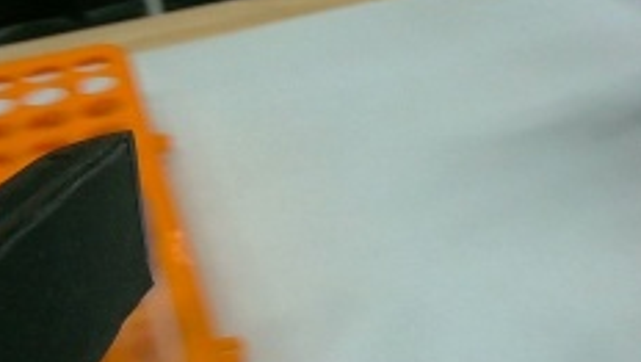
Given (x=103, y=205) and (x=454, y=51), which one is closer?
(x=103, y=205)

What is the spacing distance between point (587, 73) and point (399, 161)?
0.156m

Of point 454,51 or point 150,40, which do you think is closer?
point 454,51

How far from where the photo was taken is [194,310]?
192mm

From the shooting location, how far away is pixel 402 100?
1.175 feet

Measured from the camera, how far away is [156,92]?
378 mm

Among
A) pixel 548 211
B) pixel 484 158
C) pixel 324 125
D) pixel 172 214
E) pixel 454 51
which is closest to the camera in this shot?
pixel 172 214

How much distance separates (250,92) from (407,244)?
15.6 centimetres

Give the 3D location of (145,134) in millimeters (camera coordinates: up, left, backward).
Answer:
(21, 74, -265)

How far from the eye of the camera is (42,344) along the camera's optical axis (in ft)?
0.229

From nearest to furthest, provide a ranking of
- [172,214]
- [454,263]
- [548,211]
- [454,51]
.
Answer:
[172,214] < [454,263] < [548,211] < [454,51]

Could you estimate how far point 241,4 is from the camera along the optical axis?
0.519 metres

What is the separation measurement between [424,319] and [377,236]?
0.159 ft

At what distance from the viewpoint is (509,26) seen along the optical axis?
0.426 metres

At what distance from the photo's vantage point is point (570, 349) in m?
0.225

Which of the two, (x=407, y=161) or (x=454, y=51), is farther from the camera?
(x=454, y=51)

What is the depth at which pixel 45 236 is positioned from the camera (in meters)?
0.070

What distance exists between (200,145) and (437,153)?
5.09 inches

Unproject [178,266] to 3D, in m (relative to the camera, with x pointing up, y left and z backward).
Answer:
(-0.028, 0.046, -0.206)

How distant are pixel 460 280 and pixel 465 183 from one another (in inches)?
2.47

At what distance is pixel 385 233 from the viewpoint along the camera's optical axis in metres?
0.278

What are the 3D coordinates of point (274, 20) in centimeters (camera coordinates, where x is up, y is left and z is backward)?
(13.3, 3.7, -49.4)

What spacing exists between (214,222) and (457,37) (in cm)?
23.0
